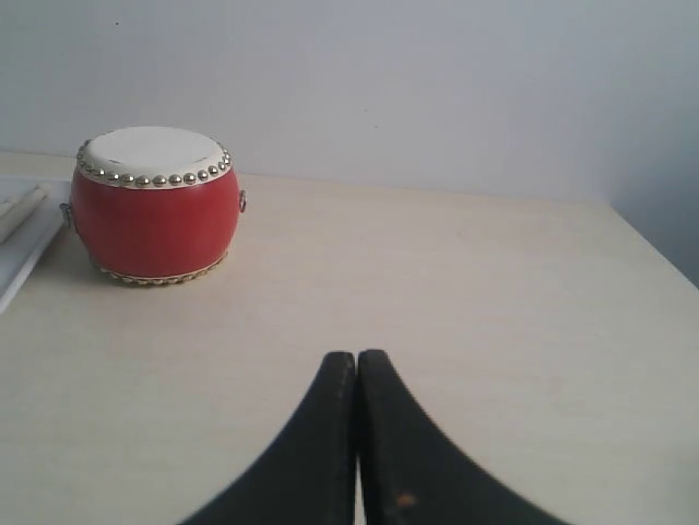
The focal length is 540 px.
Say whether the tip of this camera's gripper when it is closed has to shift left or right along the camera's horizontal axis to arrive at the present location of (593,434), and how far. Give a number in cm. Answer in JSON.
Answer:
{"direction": "right", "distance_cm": 16.8}

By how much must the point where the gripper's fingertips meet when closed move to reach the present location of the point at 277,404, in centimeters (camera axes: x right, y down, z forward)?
(-4.8, 7.5, 23.9)

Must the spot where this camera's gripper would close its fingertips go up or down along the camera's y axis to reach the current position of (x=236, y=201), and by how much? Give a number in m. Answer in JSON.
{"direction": "up", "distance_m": 0.068}

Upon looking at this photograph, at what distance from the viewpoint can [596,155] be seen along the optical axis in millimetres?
700

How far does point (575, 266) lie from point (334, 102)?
0.328 metres

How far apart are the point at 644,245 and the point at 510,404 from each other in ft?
1.225

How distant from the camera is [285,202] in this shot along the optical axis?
615 mm

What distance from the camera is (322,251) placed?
535 mm

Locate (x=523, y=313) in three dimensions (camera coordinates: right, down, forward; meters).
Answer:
(0.159, 0.066, 0.489)

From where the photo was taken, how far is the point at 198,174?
43.1 cm

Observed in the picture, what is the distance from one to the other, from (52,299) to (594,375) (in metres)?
0.425

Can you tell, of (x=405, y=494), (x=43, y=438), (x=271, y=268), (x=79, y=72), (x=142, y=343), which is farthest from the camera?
(x=79, y=72)

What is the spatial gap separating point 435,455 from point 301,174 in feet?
2.062

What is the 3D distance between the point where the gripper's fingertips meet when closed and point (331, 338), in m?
0.306

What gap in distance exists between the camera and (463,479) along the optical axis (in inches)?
2.74

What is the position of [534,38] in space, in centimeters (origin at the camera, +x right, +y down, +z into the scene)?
(21.1, -22.9, 61.5)

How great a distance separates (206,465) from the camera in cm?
31.3

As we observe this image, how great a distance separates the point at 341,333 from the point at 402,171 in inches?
12.60

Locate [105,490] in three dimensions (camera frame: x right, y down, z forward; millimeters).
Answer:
(-130, 133, 291)

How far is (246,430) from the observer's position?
1.106 ft

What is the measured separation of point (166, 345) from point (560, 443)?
28.2 cm

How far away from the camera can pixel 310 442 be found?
81 millimetres

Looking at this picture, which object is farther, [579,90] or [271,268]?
[579,90]

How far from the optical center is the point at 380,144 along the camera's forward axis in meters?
0.674

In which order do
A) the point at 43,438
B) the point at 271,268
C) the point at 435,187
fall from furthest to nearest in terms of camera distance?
the point at 435,187 → the point at 271,268 → the point at 43,438

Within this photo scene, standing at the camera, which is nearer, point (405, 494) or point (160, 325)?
point (405, 494)

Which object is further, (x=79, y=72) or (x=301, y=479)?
(x=79, y=72)
